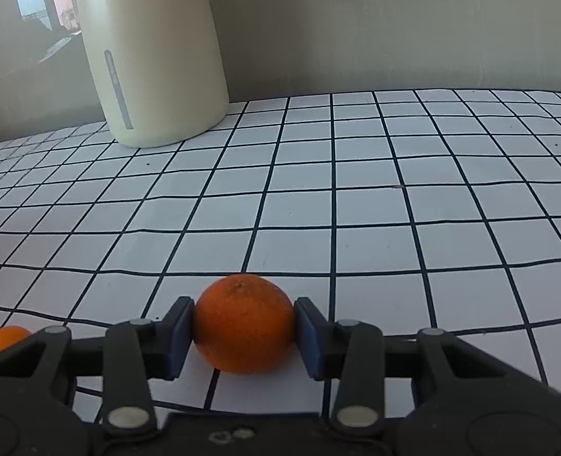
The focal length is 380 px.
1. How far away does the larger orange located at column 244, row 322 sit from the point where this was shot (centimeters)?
The camera is 12.1 centimeters from the larger orange located at column 244, row 322.
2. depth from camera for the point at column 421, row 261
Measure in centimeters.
The camera is 19.3 centimeters from the point at column 421, row 261.
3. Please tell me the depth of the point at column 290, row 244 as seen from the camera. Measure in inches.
Around 8.6 inches.
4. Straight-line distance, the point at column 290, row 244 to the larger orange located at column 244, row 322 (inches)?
About 4.0 inches apart.
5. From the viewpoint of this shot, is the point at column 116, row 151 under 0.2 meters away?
No.
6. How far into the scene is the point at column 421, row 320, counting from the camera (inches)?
I'd estimate 6.5 inches.
